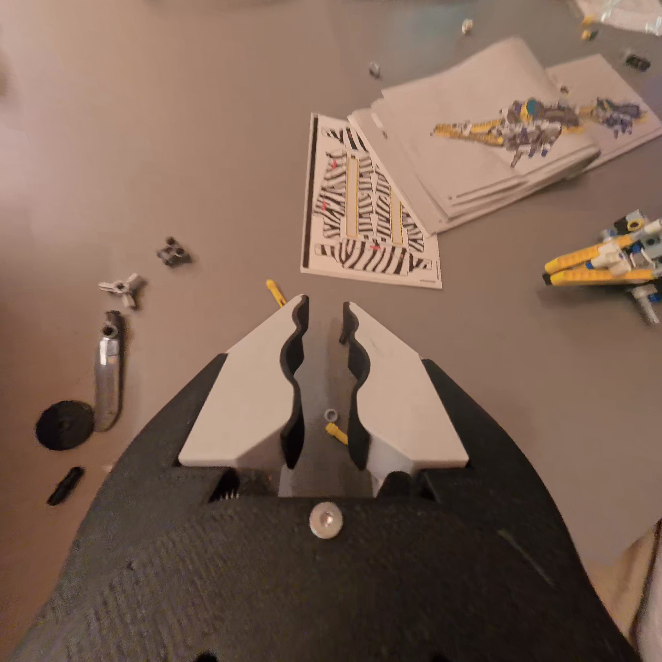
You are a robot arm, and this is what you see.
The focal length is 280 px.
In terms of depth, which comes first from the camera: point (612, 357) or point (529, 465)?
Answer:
Point (529, 465)
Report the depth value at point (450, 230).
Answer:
0.225m
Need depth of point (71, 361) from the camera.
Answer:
0.149m
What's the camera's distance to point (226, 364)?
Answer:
0.092m
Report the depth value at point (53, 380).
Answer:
0.145m
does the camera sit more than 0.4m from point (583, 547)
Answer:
Nope
